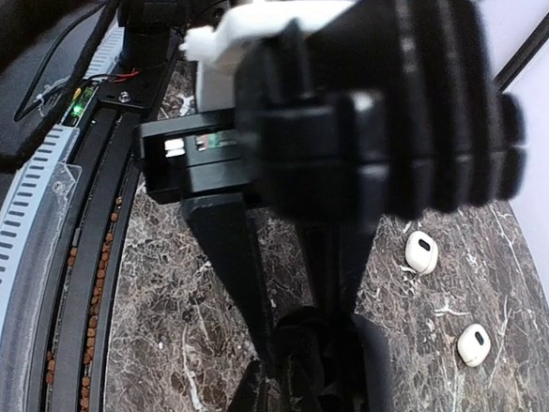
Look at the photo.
is it lined up with the case near (333, 360) within 5 cm or not
(Y/N)
=> Y.
Please estimate how far the case near (333, 360) lies ahead of the gripper tips along its pointing axis. (Unit: cm) Number only.
=> 1.4
